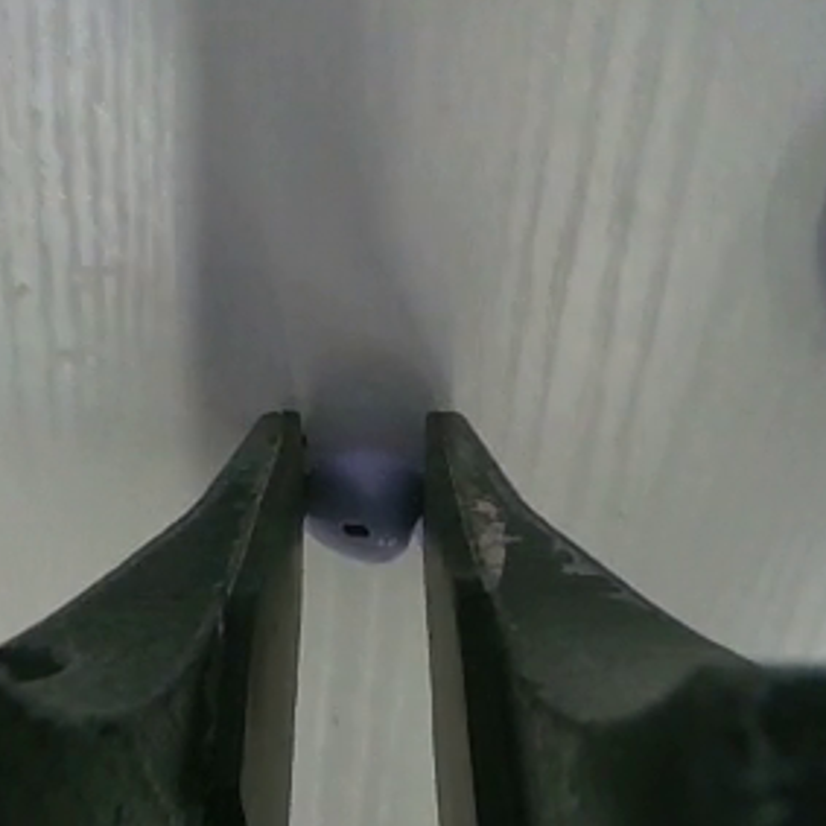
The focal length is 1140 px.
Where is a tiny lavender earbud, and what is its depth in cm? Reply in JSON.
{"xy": [357, 491], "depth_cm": 14.2}
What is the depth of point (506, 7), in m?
0.124
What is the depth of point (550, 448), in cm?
15.2
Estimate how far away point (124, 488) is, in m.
0.151
